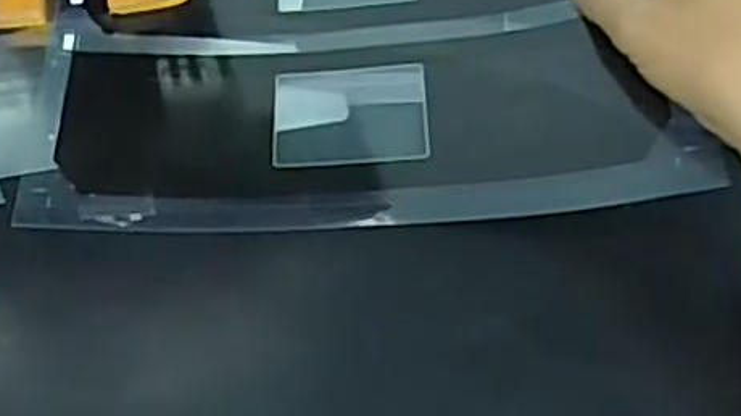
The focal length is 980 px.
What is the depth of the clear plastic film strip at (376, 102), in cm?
43.0
